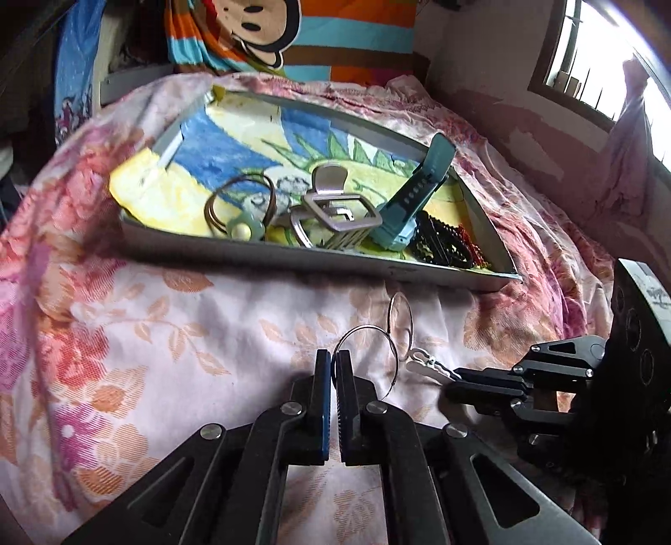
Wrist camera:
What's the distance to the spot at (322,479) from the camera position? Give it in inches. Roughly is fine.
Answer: 4 in
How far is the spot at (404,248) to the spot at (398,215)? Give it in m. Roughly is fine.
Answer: 0.03 m
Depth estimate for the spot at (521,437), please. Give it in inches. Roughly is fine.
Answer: 4 in
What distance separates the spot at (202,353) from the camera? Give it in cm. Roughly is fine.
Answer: 11 cm
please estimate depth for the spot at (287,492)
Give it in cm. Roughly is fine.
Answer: 9 cm
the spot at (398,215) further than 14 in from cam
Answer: nope
